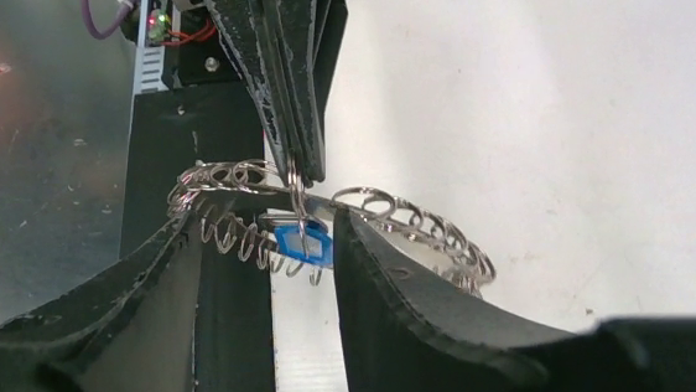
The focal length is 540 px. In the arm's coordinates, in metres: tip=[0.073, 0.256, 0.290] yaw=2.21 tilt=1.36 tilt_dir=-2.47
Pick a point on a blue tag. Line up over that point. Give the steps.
Blue tag: at (318, 241)
Spot straight below the gripper: (322, 354)
Gap right in the picture ≈ 0.011 m
Gap up in the picture ≈ 0.012 m
Picture right, in the arm's axes = (cos(yaw), sin(yaw)) = (cos(2.21), sin(2.21)) = (-0.597, 0.803)
Picture up, in the arm's axes = (-sin(yaw), cos(yaw)) = (-0.803, -0.597)
Move = gap right × picture right + gap up × picture up = 0.011 × (-0.597, 0.803) + 0.012 × (-0.803, -0.597) = (-0.016, 0.002) m
Target = tip + move = (0.073, 0.256) + (-0.016, 0.002) = (0.057, 0.258) m
Distance to move = √((-0.016)² + 0.002²) = 0.016 m
Lined up to begin with (within 0.02 m)? 0.016 < 0.02, so yes
